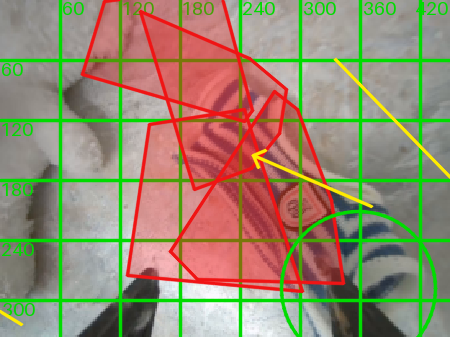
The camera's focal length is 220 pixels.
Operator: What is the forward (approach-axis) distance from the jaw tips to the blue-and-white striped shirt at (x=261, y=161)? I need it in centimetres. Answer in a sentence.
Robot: Along the gripper's pointing direction, the blue-and-white striped shirt at (x=261, y=161) lies ahead of the fingertips by 9.4 cm.
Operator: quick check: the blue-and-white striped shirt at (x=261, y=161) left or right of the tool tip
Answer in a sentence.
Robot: The blue-and-white striped shirt at (x=261, y=161) is positioned to the gripper's right.
